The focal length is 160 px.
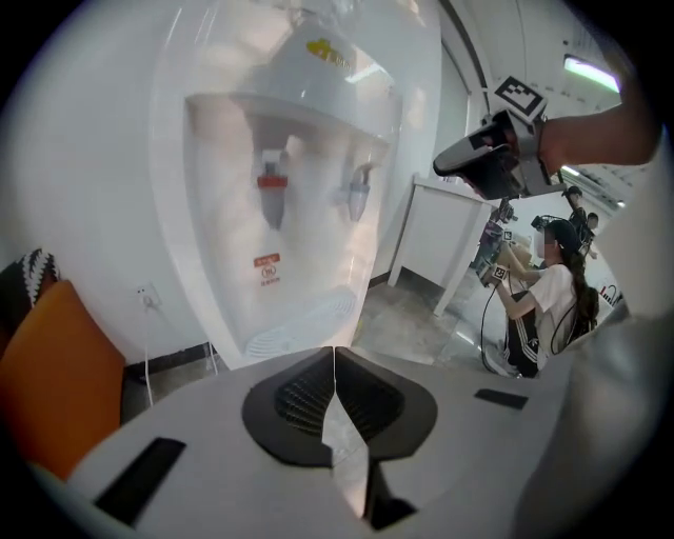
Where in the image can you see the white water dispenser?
(306, 178)

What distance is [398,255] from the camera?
1.136 meters

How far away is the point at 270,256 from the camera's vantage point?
0.182 metres

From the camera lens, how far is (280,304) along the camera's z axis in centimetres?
22.3

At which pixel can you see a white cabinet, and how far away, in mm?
(443, 243), 856 mm

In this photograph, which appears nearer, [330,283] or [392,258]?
[330,283]

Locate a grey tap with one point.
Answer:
(356, 187)

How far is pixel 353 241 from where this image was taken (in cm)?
26.9

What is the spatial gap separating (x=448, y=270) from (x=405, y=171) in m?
0.655

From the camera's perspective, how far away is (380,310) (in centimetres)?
96.8

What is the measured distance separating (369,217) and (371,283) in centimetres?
92.4

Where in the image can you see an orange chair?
[53,390]

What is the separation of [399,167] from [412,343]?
95.7cm

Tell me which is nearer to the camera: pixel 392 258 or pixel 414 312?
pixel 414 312

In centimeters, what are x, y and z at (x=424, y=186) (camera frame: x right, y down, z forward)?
(53.7, -49.6, 81.9)

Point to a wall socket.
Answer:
(146, 297)

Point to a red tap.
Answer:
[273,185]

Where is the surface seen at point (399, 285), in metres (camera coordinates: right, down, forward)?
(0.516, 0.134, 1.222)

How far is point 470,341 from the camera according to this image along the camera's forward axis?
0.748m

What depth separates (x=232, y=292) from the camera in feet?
0.542

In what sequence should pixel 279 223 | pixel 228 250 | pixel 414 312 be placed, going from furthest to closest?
1. pixel 414 312
2. pixel 279 223
3. pixel 228 250

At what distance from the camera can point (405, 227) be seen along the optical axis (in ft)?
3.386

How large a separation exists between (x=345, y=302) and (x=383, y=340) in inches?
23.50
